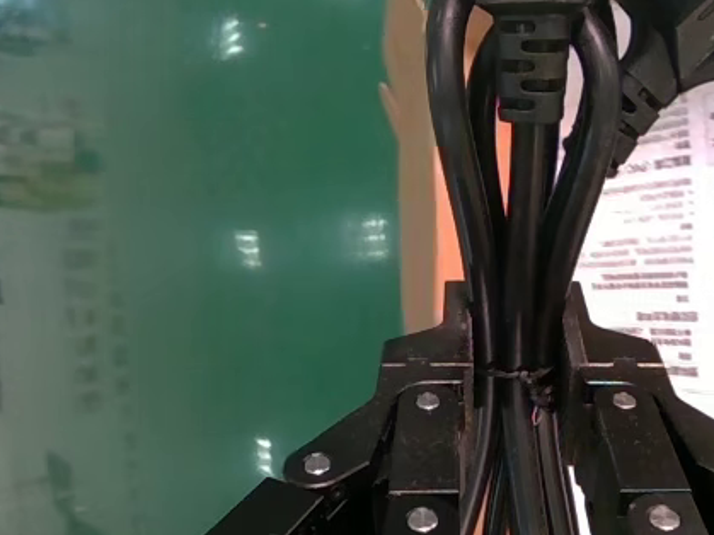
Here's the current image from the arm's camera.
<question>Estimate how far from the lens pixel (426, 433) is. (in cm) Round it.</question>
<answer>Approximately 11 centimeters.</answer>
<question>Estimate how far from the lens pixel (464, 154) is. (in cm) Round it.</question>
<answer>Approximately 13 centimeters.</answer>
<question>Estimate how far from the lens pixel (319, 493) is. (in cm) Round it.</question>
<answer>Approximately 10 centimeters.</answer>
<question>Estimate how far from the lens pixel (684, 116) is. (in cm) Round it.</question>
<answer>Approximately 23 centimeters.</answer>
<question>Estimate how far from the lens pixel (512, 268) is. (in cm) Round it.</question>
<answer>Approximately 14 centimeters.</answer>
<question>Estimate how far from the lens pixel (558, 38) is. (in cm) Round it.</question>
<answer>Approximately 12 centimeters.</answer>
